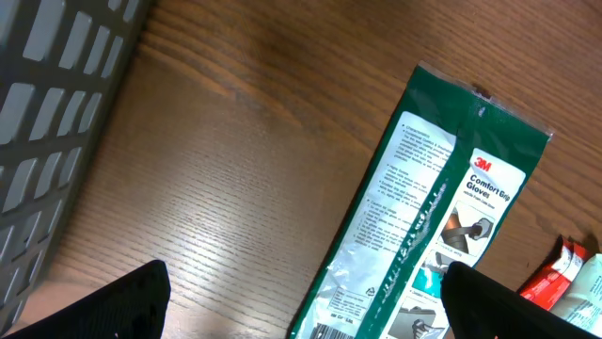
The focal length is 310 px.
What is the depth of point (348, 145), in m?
0.258
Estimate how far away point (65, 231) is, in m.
0.244
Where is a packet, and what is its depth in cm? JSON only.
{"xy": [458, 152], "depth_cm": 25.5}
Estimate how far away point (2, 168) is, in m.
0.127
